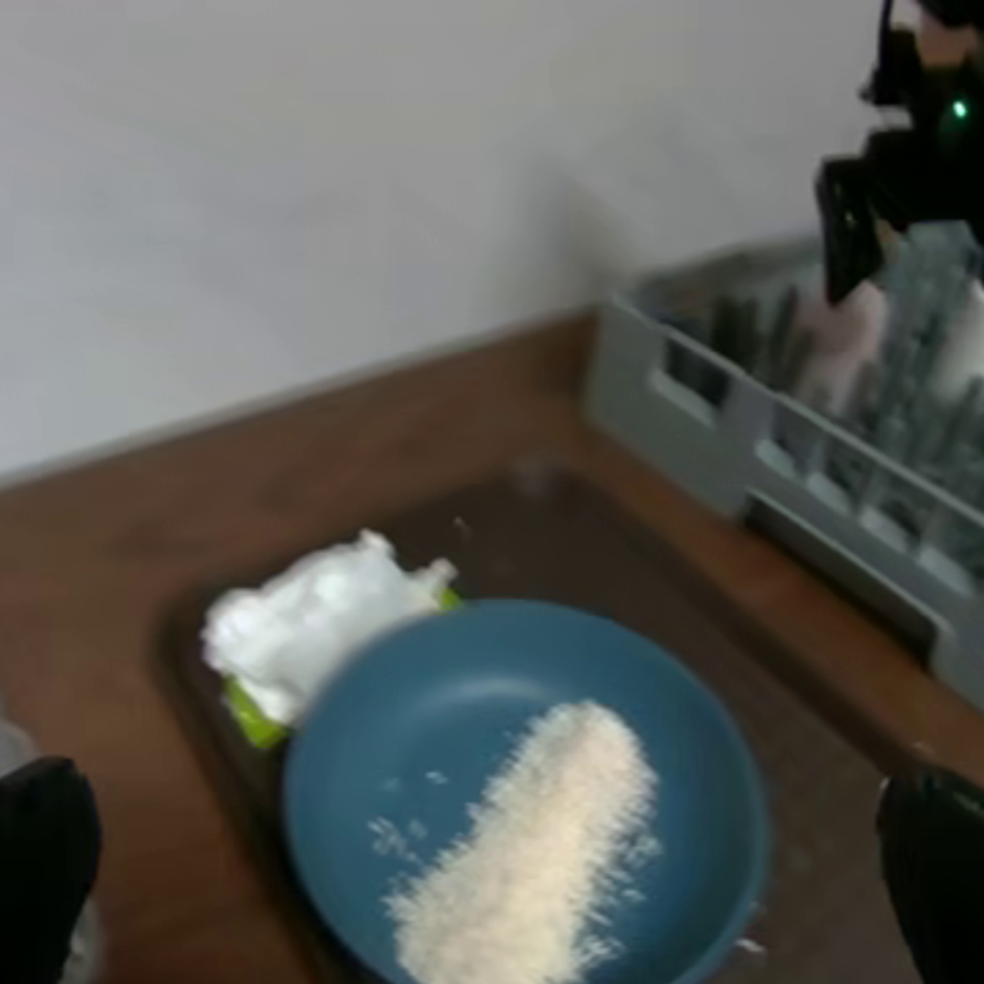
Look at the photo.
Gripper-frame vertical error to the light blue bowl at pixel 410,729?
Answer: down: 8.8in
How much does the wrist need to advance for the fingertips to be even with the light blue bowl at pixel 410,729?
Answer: 10.8in
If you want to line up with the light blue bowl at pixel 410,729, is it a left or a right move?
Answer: left
